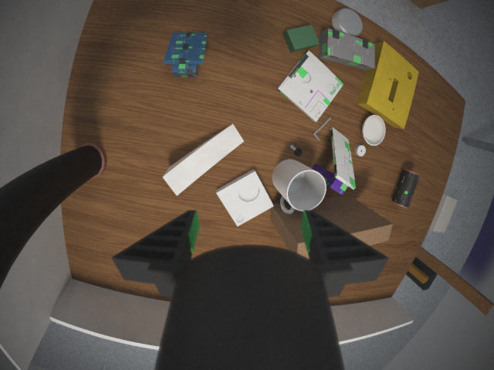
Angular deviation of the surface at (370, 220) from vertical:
0°
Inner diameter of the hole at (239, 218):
0.8 in
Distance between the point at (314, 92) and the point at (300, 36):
5.7 in
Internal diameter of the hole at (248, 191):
2.1 in
